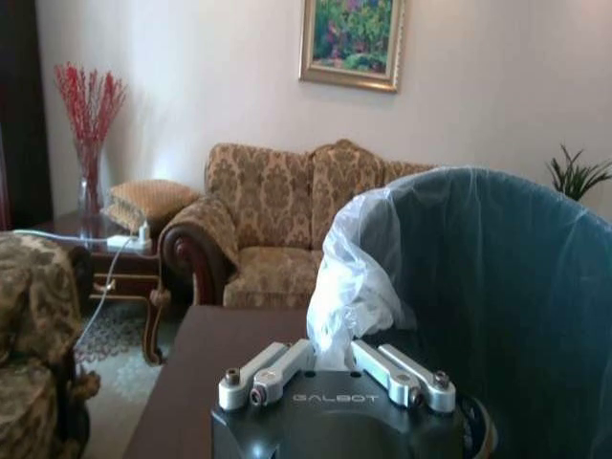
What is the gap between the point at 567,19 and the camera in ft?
8.671

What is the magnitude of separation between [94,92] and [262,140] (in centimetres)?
119.0

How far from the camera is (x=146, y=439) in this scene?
26.75 inches

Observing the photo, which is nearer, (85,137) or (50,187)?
(85,137)

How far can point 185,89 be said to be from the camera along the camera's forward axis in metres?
2.313

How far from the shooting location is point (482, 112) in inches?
105.27

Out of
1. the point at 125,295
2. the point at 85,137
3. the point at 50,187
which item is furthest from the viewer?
the point at 50,187

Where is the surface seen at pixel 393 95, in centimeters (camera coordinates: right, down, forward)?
(68.6, -83.3, 254.9)

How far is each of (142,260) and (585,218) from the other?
1790mm

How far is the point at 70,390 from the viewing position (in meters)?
1.095

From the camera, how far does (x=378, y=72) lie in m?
2.493

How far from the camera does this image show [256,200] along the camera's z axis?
85.81 inches

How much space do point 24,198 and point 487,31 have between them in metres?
3.552

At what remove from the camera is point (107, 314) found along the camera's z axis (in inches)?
83.32

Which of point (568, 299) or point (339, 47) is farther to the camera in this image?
point (339, 47)

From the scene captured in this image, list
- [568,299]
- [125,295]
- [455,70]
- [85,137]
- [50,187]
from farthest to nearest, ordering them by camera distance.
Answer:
[455,70]
[50,187]
[85,137]
[125,295]
[568,299]

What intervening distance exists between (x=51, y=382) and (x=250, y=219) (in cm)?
135.3

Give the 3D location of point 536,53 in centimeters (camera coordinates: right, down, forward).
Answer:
(194.9, -113.9, 265.3)

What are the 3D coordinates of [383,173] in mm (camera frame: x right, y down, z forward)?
(562, -325, 2363)

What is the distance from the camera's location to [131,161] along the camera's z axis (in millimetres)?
2336

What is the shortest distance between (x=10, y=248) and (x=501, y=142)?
10.695ft

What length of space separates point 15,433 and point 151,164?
1804 mm

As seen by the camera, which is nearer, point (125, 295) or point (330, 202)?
point (125, 295)
